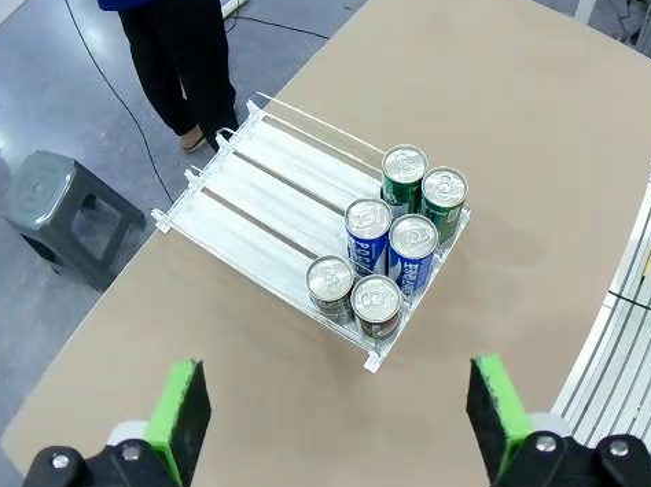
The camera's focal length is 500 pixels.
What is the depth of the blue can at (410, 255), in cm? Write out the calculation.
Physical size ≈ 4.6 cm
Edges: (389, 255), (433, 255)
Size in the image = 433 - 389 = 44 px
Distance from the camera = focal length × physical size / size in the image = 500 × 4.6 / 44 = 52.3 cm
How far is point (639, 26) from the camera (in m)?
1.98
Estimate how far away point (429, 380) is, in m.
0.58
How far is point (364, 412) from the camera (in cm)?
57.0
